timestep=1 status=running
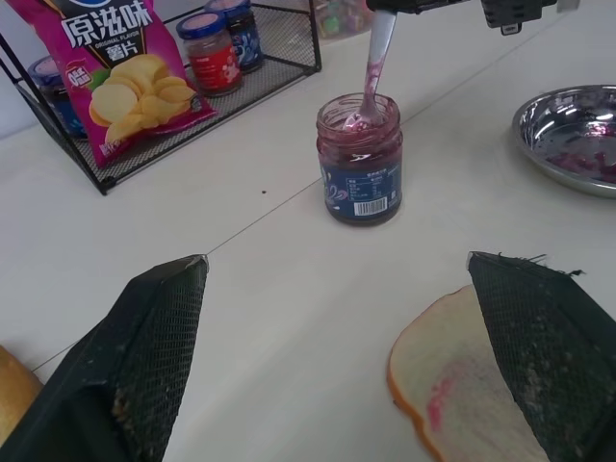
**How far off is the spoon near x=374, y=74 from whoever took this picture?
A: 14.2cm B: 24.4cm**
B

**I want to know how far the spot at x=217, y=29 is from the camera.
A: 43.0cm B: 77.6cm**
A

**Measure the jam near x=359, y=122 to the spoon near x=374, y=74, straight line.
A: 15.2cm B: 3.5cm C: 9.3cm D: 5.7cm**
B

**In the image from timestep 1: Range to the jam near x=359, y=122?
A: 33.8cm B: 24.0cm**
B

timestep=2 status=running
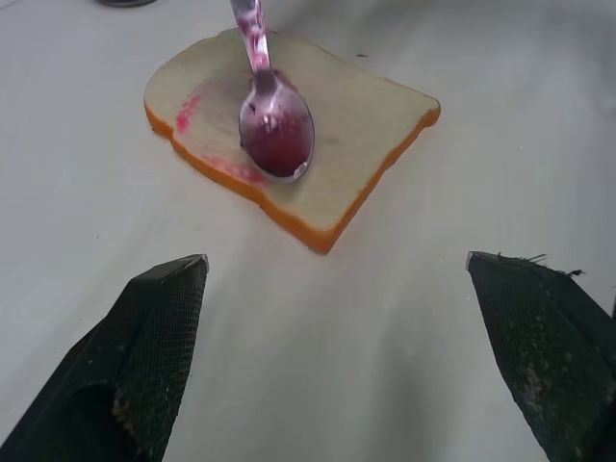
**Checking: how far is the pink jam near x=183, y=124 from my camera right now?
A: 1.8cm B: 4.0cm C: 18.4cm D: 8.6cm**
C

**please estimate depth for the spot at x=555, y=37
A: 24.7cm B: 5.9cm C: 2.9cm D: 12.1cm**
A

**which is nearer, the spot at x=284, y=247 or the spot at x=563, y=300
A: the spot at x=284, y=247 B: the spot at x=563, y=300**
B

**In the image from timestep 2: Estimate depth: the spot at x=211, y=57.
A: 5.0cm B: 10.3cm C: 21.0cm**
C

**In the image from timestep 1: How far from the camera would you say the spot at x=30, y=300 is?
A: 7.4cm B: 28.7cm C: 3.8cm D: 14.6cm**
B

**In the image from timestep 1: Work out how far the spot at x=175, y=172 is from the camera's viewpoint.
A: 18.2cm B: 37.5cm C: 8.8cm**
B

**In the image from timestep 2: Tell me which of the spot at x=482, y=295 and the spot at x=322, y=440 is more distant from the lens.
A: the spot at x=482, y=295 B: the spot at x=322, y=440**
B

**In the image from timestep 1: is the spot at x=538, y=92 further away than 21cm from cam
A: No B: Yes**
B

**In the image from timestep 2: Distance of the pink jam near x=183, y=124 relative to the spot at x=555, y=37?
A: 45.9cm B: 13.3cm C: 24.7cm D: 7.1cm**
C

